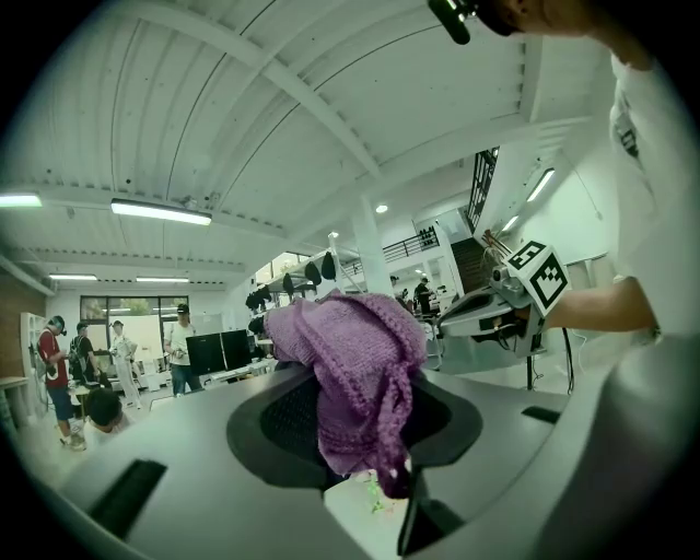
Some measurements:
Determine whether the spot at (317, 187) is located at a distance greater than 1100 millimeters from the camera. yes
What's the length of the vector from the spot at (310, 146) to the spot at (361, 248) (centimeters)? approximately 130.7 centimeters
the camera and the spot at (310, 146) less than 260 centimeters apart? yes
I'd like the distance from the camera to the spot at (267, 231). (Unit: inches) approximately 100.2 inches
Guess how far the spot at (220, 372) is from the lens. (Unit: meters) approximately 1.540 meters
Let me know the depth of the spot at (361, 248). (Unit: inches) approximately 79.5 inches
